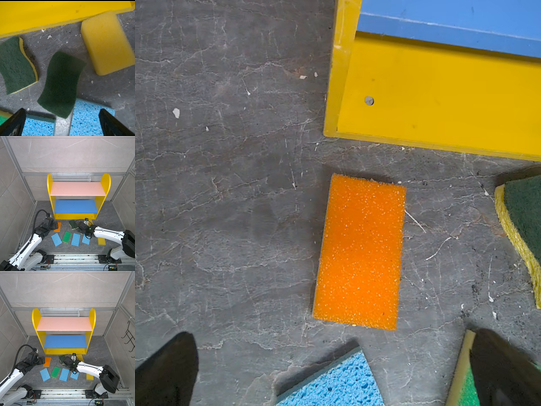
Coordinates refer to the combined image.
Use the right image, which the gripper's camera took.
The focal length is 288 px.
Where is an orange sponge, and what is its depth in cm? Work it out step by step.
Pixel: (358, 250)
Edge pixels: (322, 246), (401, 257)
Span in pixels = sqrt((401 - 322)^2 + (257 - 246)^2) = 80 px
Physical span ≈ 6.8 cm
Depth = focal length * physical span / span in pixels = 288 * 6.8 / 80 = 24.5 cm
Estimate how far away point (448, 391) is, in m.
0.239
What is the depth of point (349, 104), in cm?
28.8
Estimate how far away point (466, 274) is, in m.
0.266
